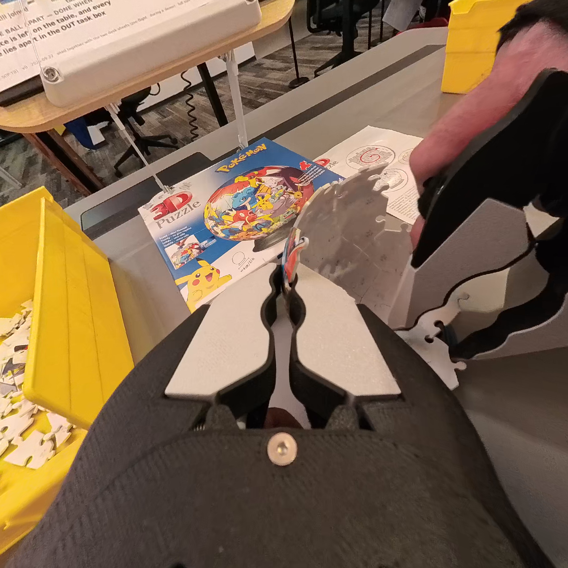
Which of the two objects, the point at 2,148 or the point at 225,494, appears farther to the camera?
the point at 2,148

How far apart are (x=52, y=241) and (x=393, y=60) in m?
0.729

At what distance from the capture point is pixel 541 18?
8.0 centimetres

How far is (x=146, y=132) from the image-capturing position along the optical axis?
2.877 m

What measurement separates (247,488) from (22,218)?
38.5 cm

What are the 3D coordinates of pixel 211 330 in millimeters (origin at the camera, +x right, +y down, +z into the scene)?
(-25, 16, 83)

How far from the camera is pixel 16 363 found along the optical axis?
22.7 cm

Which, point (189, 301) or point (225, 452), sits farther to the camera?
point (189, 301)

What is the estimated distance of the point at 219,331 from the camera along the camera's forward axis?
82mm

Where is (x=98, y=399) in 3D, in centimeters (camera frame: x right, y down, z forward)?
(-11.6, 7.2, 14.9)

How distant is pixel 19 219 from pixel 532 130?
423mm

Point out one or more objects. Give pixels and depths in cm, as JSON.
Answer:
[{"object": "worktop", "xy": [399, 101], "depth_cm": 41.3}, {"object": "yellow bin", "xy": [67, 276], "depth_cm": 20.1}, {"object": "part-built puzzle shell", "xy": [347, 227], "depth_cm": 17.2}]

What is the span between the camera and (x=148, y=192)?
1.423 ft

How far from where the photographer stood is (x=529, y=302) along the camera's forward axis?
11.7 cm

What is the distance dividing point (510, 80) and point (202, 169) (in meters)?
0.442

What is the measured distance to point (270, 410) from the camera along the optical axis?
175mm

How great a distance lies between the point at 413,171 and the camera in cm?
12.4

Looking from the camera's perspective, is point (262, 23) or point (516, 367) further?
point (262, 23)
